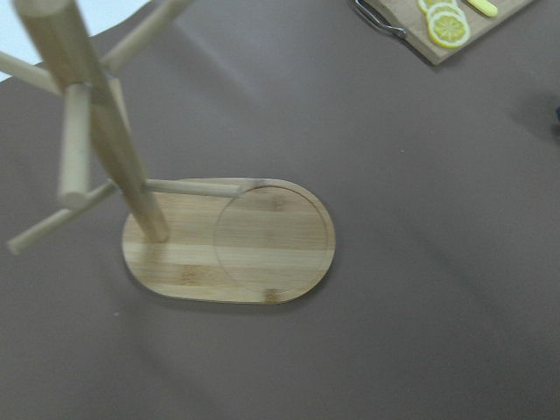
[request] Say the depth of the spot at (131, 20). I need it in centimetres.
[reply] 53.6
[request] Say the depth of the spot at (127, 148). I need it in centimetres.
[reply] 26.4
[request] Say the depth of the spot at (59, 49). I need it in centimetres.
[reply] 17.9
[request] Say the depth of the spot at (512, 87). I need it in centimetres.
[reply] 55.4
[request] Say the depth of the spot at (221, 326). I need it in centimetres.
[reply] 39.7
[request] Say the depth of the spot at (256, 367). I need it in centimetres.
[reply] 38.5
